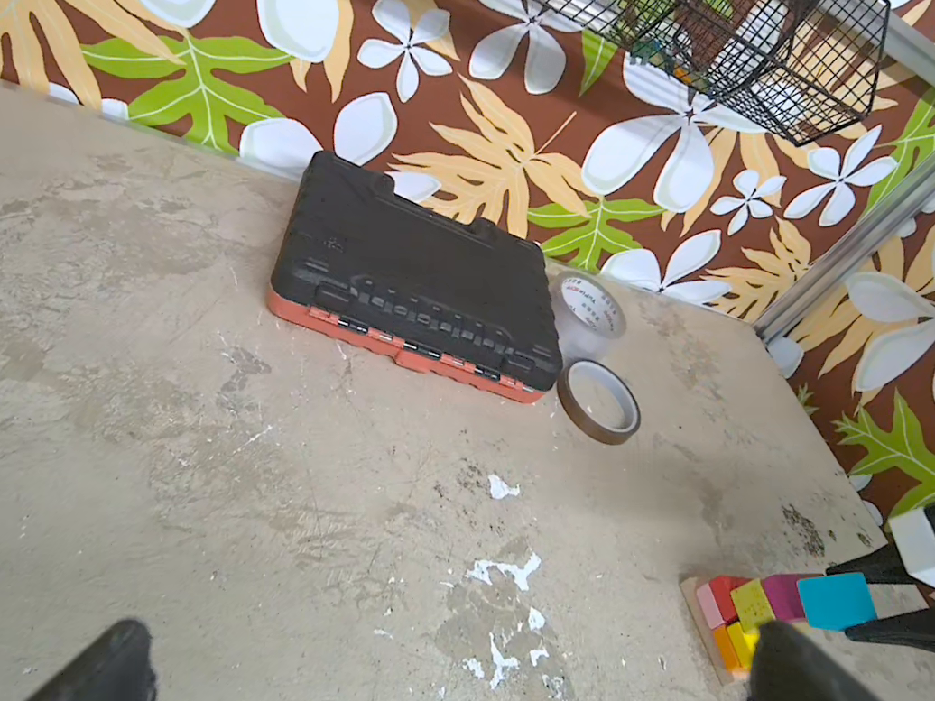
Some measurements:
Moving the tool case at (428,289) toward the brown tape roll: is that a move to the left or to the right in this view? right
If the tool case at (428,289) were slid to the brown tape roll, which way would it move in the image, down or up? down
